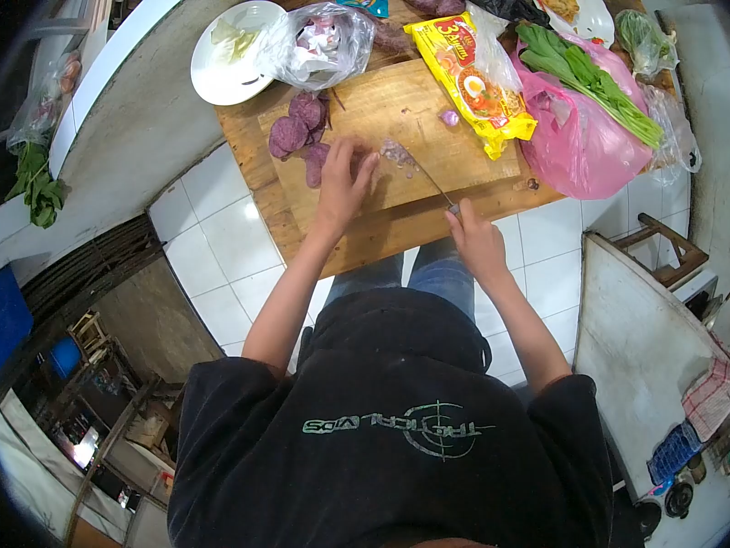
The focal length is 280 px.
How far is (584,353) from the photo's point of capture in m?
1.332

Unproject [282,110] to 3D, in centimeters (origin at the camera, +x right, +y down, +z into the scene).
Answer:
(-13.9, -26.4, 38.6)

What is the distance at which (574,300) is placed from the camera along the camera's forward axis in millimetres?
1364

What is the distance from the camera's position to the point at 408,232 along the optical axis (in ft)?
1.685

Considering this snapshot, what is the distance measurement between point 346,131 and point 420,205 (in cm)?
18.6

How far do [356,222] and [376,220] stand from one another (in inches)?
1.43

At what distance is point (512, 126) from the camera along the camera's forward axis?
0.313m

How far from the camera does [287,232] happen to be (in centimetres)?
52.7

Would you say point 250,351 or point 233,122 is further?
point 233,122

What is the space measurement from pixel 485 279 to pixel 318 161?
12.66 inches

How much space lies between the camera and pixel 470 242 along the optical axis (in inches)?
15.65

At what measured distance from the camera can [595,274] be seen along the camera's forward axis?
110.6 centimetres

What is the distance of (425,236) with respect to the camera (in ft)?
1.713

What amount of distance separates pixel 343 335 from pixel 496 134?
374 millimetres

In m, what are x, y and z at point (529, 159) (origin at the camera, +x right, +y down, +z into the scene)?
(0.285, -0.203, 0.399)

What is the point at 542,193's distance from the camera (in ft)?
1.446

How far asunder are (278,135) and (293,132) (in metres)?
0.027

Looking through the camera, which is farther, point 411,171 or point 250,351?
point 411,171

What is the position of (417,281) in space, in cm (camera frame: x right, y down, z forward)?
(11.8, 1.6, 62.6)

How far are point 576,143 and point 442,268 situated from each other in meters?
0.394
